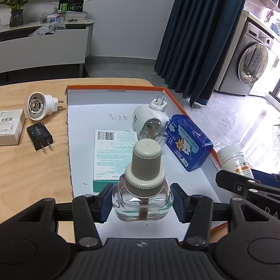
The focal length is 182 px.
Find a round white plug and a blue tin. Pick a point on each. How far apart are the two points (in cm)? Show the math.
Round white plug: pixel (40, 106), depth ≈ 30.7 cm
Blue tin: pixel (189, 143), depth ≈ 29.9 cm
Offset in the image plane ≈ 28.7 cm
Depth offset = 30.7 − 29.9 = 0.8 cm
Straight-line distance = √(offset in the image plane² + depth offset²) = √(28.7² + 0.8²) = 28.7 cm
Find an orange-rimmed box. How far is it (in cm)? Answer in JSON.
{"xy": [171, 100], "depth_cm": 40.2}
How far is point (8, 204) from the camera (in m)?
0.193
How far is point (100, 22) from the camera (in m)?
1.277
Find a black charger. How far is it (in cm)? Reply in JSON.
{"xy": [39, 136], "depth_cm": 26.6}
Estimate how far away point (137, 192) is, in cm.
11.4
